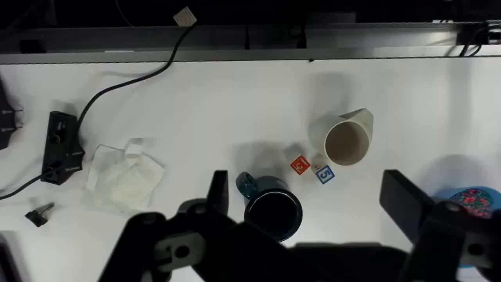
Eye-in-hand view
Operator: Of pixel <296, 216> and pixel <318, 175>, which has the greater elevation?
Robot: Pixel <296, 216>.
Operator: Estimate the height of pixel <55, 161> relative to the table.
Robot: About 0.035 meters.
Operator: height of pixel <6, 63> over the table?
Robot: About 0.000 meters.
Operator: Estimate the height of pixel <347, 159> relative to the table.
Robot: About 0.075 meters.
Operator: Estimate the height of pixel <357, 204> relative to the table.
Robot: About 0.000 meters.
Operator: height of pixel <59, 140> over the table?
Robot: About 0.037 meters.
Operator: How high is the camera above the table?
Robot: About 0.555 meters.
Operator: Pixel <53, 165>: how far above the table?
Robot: About 0.034 meters.
